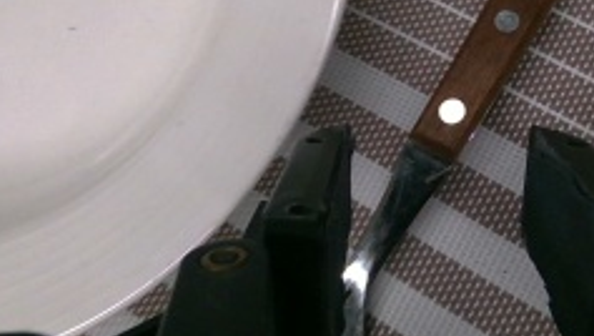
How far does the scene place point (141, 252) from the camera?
126 mm

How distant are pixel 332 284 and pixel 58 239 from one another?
85 millimetres

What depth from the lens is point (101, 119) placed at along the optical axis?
16.2 cm

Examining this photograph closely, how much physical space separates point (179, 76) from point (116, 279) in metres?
0.056

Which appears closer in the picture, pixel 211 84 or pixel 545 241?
pixel 545 241

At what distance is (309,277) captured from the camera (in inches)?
2.96

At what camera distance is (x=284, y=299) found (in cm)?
7.7

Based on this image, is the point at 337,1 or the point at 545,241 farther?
the point at 337,1

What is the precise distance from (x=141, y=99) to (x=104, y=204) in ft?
0.114

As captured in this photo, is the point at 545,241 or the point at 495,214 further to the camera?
the point at 495,214

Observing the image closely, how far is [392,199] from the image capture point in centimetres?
14.2

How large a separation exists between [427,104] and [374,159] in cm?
2.1

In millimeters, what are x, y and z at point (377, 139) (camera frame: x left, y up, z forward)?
(-22, 8, 147)

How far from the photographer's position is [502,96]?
139 millimetres

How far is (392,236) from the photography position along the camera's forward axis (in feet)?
0.464

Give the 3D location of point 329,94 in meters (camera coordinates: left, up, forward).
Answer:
(-0.010, 0.021, 0.152)

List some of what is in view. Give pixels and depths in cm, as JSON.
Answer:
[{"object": "fork", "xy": [507, 3], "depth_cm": 13.3}]

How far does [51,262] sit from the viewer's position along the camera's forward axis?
13.6 cm
